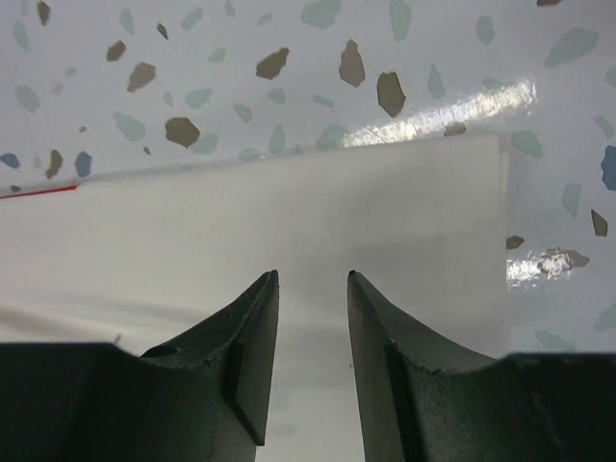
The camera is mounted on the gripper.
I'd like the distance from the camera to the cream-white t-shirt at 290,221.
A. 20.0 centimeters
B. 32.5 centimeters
A.
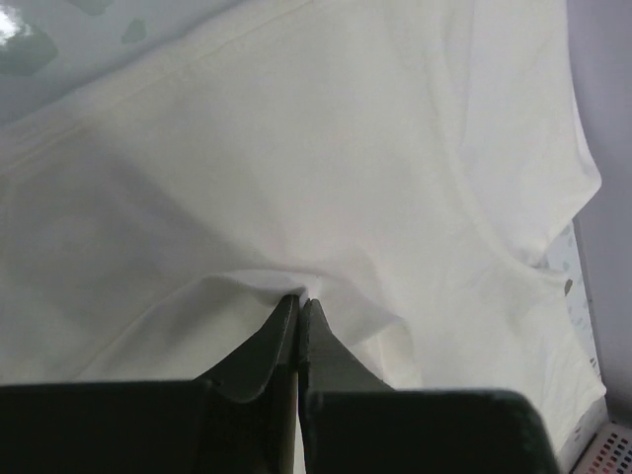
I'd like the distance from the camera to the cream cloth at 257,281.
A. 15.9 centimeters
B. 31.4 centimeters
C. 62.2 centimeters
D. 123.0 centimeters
A.
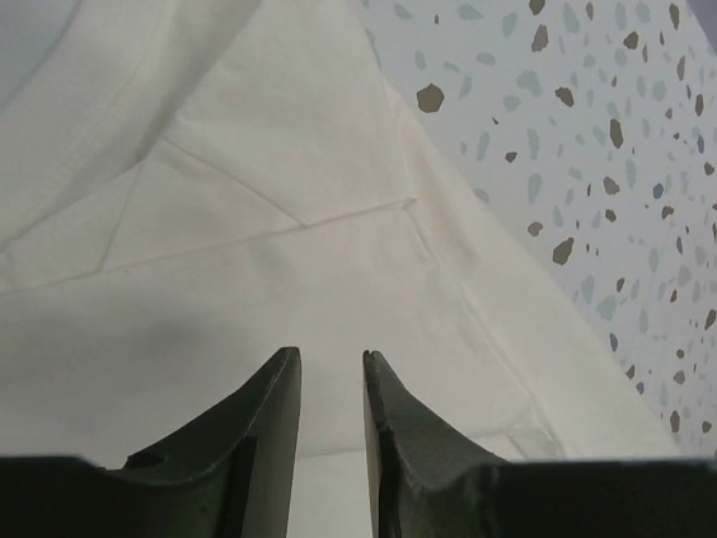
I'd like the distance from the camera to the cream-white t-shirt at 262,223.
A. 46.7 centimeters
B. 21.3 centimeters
B.
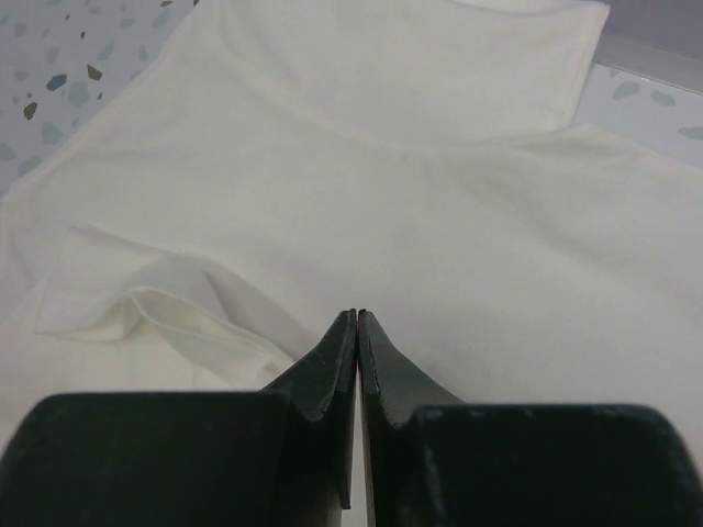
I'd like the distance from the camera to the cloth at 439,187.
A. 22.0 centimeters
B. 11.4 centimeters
A.
